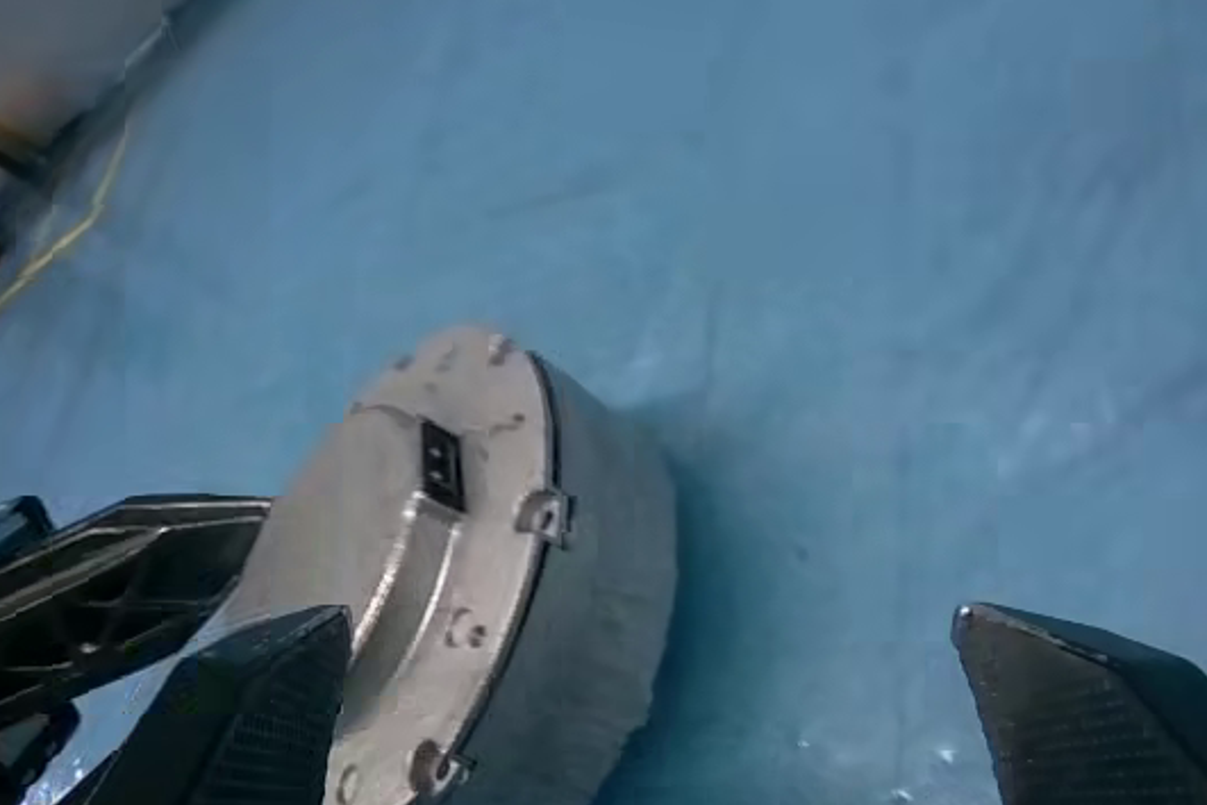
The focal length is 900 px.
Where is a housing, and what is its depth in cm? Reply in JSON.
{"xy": [594, 592], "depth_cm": 14.1}
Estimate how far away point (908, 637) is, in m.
0.142
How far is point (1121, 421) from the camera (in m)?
0.133
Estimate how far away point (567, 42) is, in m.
0.293
